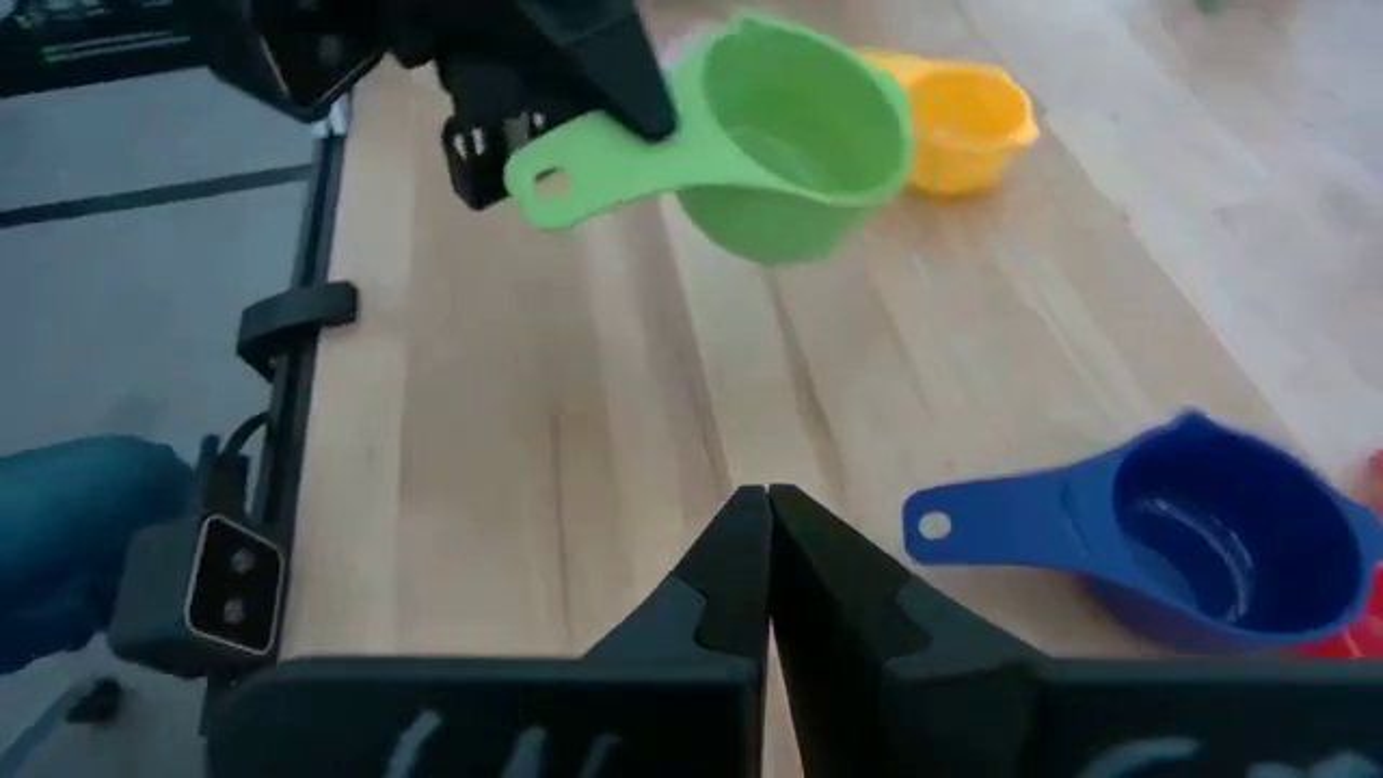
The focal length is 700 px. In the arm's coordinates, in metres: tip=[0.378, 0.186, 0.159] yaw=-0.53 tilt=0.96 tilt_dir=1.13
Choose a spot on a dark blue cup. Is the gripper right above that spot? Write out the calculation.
Dark blue cup: at (1222, 550)
Going straight down, the gripper lands at: (784, 703)
Error right in the image ≈ 0.158 m
Error up in the image ≈ 0.046 m
Image right, in the arm's axes = (cos(yaw), sin(yaw)) = (cos(-0.53), sin(-0.53)) = (0.863, -0.506)
Image up, in the arm's axes = (-sin(yaw), cos(yaw)) = (0.506, 0.863)
Move = error right * image right + error up * image up = 0.158 * (0.863, -0.506) + 0.046 * (0.506, 0.863) = (0.160, -0.040) m
New position = tip + move = (0.378, 0.186) + (0.160, -0.040) = (0.538, 0.146) m
Length of the move = sqrt(0.160^2 + (-0.040)^2) = 0.165 m
Lined up (within 0.02 m)? 0.165 >= 0.02, so no
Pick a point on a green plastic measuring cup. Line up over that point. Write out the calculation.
Green plastic measuring cup: at (785, 83)
Going straight down, the gripper lands at: (784, 703)
Error right in the image ≈ 0.014 m
Error up in the image ≈ 0.167 m
Image right, in the arm's axes = (cos(yaw), sin(yaw)) = (cos(-0.53), sin(-0.53)) = (0.863, -0.506)
Image up, in the arm's axes = (-sin(yaw), cos(yaw)) = (0.506, 0.863)
Move = error right * image right + error up * image up = 0.014 * (0.863, -0.506) + 0.167 * (0.506, 0.863) = (0.097, 0.137) m
New position = tip + move = (0.378, 0.186) + (0.097, 0.137) = (0.475, 0.323) m
Length of the move = sqrt(0.097^2 + 0.137^2) = 0.168 m
Already lined up (within 0.02 m)? 0.168 >= 0.02, so no
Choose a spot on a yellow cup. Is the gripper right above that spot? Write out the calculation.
Yellow cup: at (973, 106)
Going straight down, the gripper lands at: (784, 703)
Error right in the image ≈ 0.116 m
Error up in the image ≈ 0.279 m
Image right, in the arm's axes = (cos(yaw), sin(yaw)) = (cos(-0.53), sin(-0.53)) = (0.863, -0.506)
Image up, in the arm's axes = (-sin(yaw), cos(yaw)) = (0.506, 0.863)
Move = error right * image right + error up * image up = 0.116 * (0.863, -0.506) + 0.279 * (0.506, 0.863) = (0.241, 0.182) m
New position = tip + move = (0.378, 0.186) + (0.241, 0.182) = (0.619, 0.368) m
Length of the move = sqrt(0.241^2 + 0.182^2) = 0.302 m
Lined up (within 0.02 m)? 0.302 >= 0.02, so no
